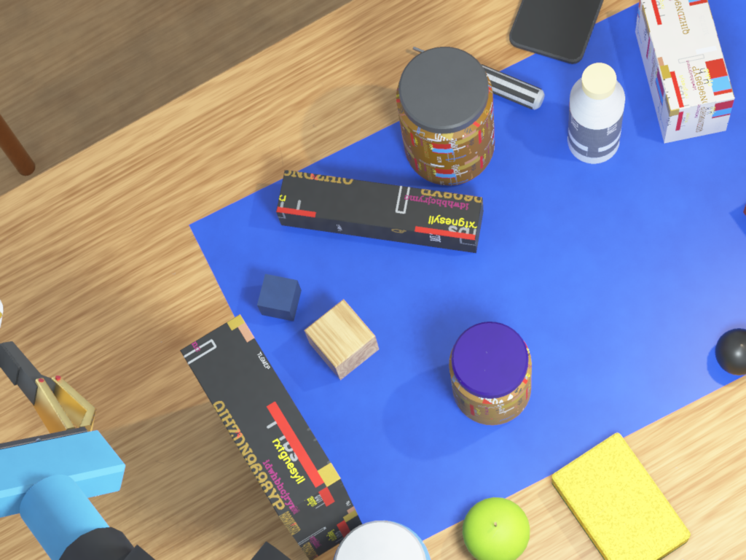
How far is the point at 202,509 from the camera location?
164.4cm

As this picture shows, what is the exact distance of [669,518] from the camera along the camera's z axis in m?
1.576

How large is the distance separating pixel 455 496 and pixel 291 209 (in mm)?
308

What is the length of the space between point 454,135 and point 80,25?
1337 millimetres

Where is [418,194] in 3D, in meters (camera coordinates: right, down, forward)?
(0.043, -0.080, 1.679)

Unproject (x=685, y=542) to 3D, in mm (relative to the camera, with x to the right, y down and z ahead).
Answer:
(277, 233, 1594)

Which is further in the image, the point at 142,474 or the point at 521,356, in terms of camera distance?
the point at 142,474

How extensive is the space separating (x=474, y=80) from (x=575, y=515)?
39.8 centimetres

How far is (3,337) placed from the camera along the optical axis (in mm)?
1711

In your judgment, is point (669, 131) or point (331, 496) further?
point (669, 131)

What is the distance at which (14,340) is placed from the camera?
1709 mm

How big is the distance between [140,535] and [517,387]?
37.3 cm

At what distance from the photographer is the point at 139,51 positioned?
9.133ft

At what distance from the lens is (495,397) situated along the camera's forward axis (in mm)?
1553

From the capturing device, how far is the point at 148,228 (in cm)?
173.4

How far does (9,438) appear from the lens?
1680mm

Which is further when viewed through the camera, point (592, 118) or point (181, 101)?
point (181, 101)

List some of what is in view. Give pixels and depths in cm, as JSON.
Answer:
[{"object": "jar", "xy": [446, 115], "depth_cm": 159.5}]
